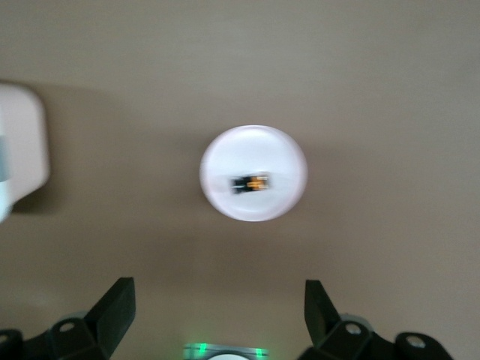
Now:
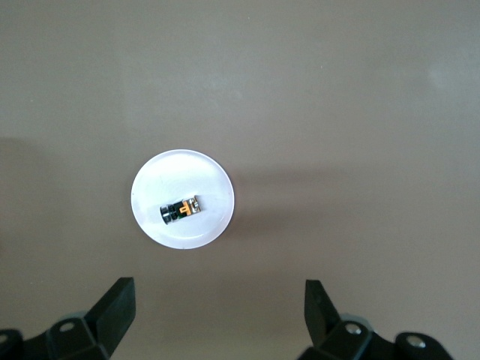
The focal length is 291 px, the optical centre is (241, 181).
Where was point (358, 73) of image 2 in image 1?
[454, 71]
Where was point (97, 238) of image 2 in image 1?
[164, 198]
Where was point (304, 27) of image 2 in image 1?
[409, 15]
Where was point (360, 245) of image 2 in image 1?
[412, 242]
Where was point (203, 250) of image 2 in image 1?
[264, 224]
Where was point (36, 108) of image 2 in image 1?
[124, 64]
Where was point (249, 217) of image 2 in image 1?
[312, 200]
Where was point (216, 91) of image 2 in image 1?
[304, 71]
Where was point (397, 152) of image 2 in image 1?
[473, 158]
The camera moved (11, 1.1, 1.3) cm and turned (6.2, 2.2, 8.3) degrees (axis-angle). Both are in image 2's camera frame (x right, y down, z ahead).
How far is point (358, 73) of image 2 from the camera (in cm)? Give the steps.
In image 1: (454, 71)
Lens distortion: small
With the camera's turn undone = (454, 71) rotated by (-6.2, -2.2, -8.3) degrees = (415, 81)
Shift in x = 415 − 358 = 57 px
Pixels from centre = 415 − 241 = 174 px
Depth = (focal length × move right − pixels from centre × move ahead) ÷ shift = (291 × 11 − 174 × 1.3) ÷ 57 = (3201 − 226.2) ÷ 57 = 2974.8 ÷ 57 = 52.2 cm
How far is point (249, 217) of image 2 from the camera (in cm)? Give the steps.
In image 1: (312, 200)
Lens distortion: small
With the camera's turn undone = (312, 200) rotated by (-6.2, -2.2, -8.3) degrees = (305, 222)
Shift in x = 305 − 249 = 56 px
Pixels from centre = 305 − 241 = 64 px
Depth = (focal length × move right − pixels from centre × move ahead) ÷ shift = (291 × 11 − 64 × 1.3) ÷ 56 = (3201 − 83.2) ÷ 56 = 3117.8 ÷ 56 = 55.7 cm
